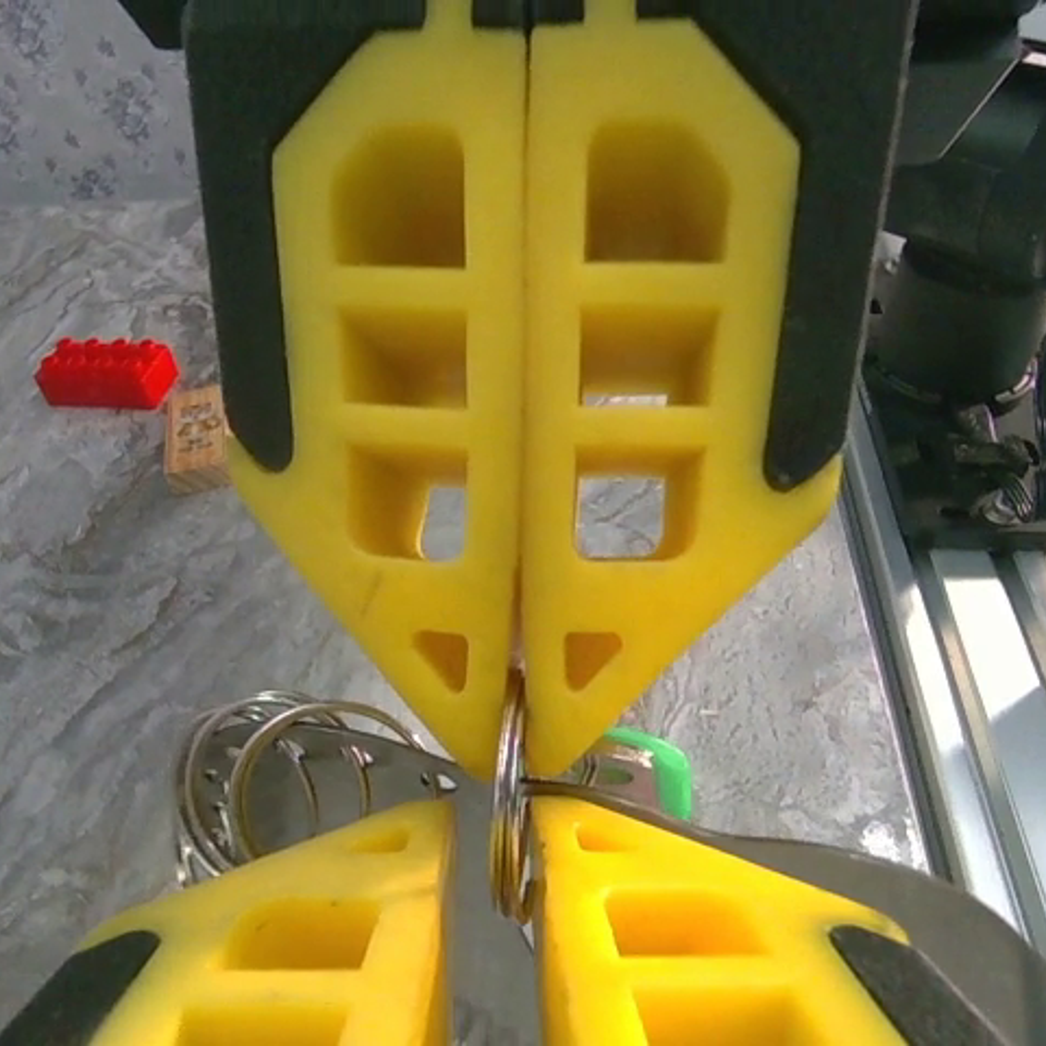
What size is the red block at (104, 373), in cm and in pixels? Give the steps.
Physical size ≈ 7.0 cm
Endpoints: (38, 372), (177, 375)
Size in pixels = √((177 − 38)² + (375 − 372)²) = 139 px
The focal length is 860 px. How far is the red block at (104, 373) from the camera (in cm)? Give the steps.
Depth = focal length × physical size / size in pixels = 860 × 7.0 / 139 = 43.3 cm
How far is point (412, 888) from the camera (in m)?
0.071
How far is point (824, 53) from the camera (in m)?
0.058
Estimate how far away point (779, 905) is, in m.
0.067
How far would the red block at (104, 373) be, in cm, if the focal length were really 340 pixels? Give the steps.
Depth = focal length × physical size / size in pixels = 340 × 7.0 / 139 = 17.1 cm
